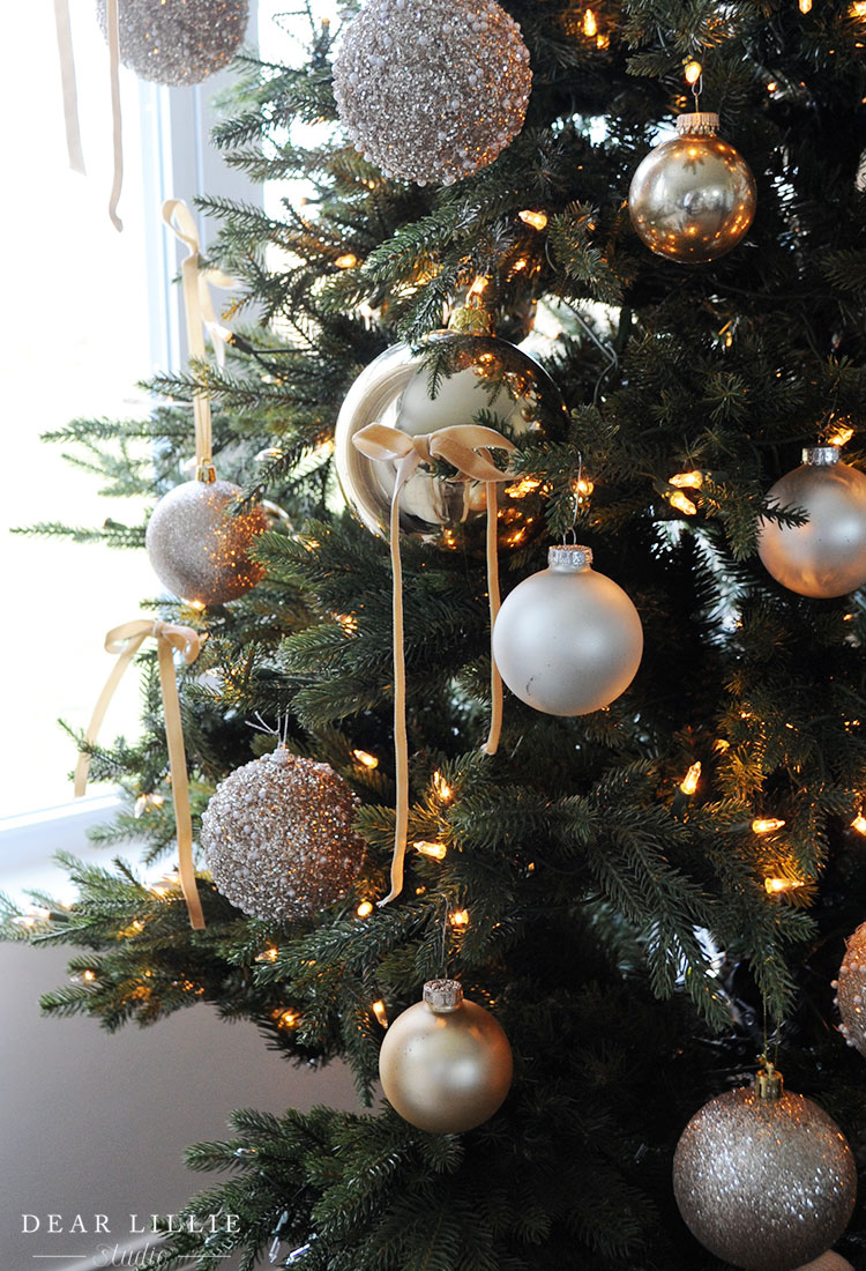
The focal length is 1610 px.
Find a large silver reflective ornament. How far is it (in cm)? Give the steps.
Pixel: (433, 408)
Endpoints: (357, 515), (532, 359)
Span in the image = sqrt((532 - 357)**2 + (515 - 359)**2) = 234 px
Actual span ~ 11.9 cm
Distance from the camera = focal length * actual span / span in the image = 1610 * 11.9 / 234 = 81.9 cm
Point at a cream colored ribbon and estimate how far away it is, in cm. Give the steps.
Pixel: (467, 469)
Endpoints: (386, 904), (443, 431)
Span in the image = sqrt((443 - 386)**2 + (904 - 431)**2) = 476 px
Actual span ~ 22.6 cm
Distance from the camera = focal length * actual span / span in the image = 1610 * 22.6 / 476 = 76.4 cm
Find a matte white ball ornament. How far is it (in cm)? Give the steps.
Pixel: (568, 637)
Endpoints: (567, 714), (569, 545)
Span in the image = sqrt((569 - 567)**2 + (714 - 545)**2) = 169 px
Actual span ~ 7.7 cm
Distance from the camera = focal length * actual span / span in the image = 1610 * 7.7 / 169 = 73.4 cm
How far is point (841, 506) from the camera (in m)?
0.776
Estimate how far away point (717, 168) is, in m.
0.767
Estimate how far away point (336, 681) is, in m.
0.850
